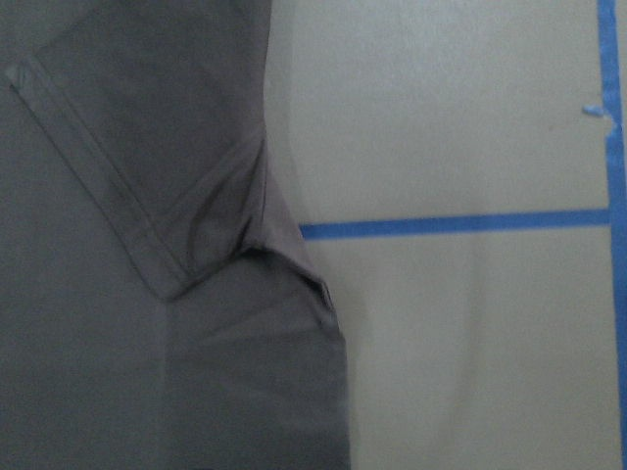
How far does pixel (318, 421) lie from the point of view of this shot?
26.0 centimeters.

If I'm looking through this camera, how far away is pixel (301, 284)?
It's about 25.8 centimeters away.

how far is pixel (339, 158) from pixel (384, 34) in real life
About 7.6 centimeters.

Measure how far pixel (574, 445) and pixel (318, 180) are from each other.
Straight line: 20.6 centimeters.

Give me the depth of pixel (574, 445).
Depth: 25.1 centimeters.

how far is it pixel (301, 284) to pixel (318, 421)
About 8.0 centimeters.

